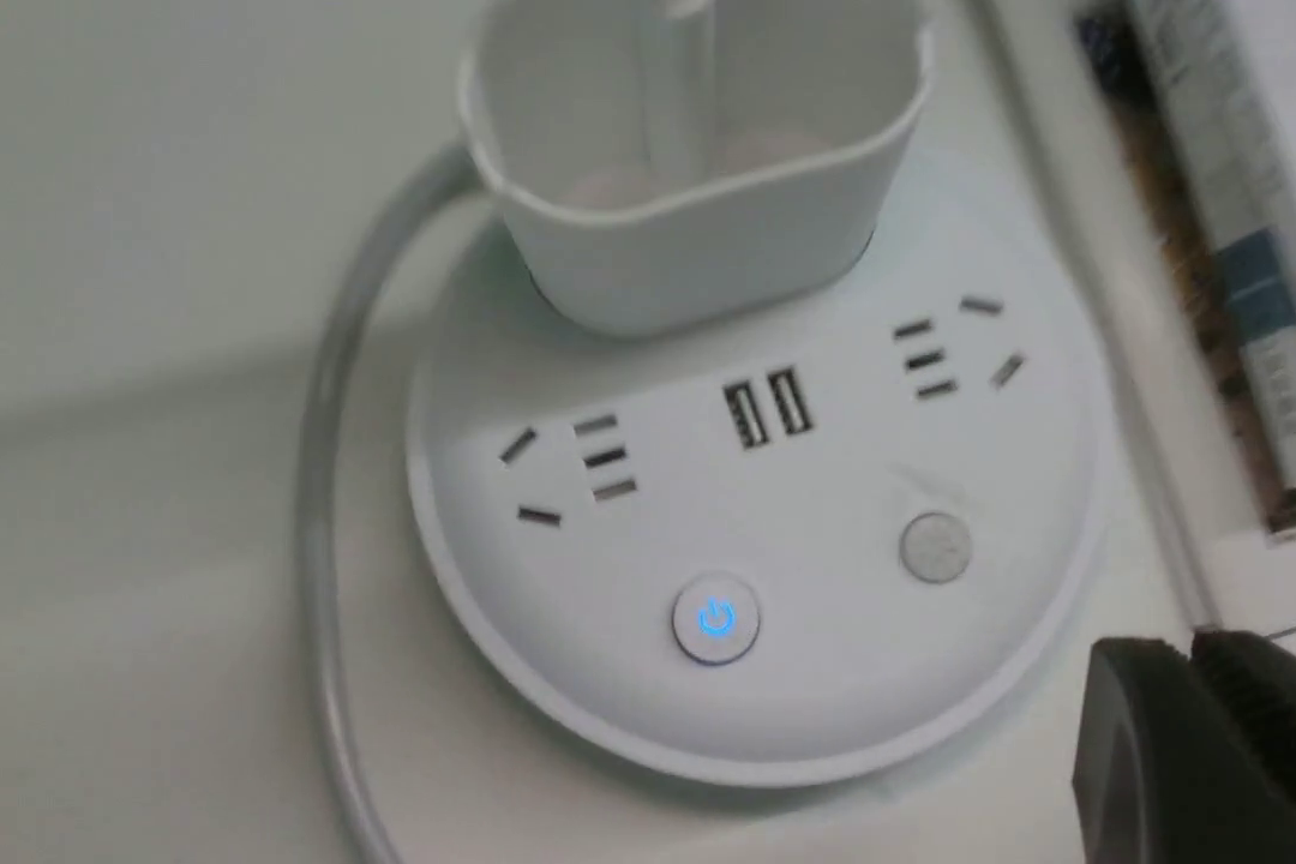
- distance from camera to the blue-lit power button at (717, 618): 20 centimeters
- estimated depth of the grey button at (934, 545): 21 centimeters
